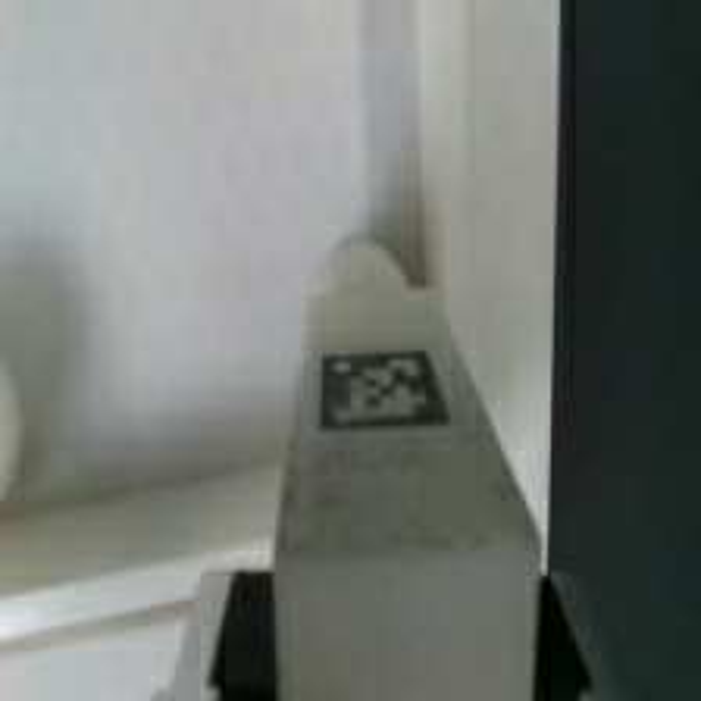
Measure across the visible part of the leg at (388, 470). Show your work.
True size: about 3.2 cm
Edges: (286, 470), (511, 470)
Size in the image = 511 - 286 = 225 px
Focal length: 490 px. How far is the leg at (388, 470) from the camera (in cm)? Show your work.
Distance from the camera = focal length * true size / size in the image = 490 * 3.2 / 225 = 7.0 cm
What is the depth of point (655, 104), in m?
0.14
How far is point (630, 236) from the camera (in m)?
0.15
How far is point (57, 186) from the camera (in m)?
0.13
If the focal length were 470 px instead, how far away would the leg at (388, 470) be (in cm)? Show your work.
Distance from the camera = focal length * true size / size in the image = 470 * 3.2 / 225 = 6.7 cm
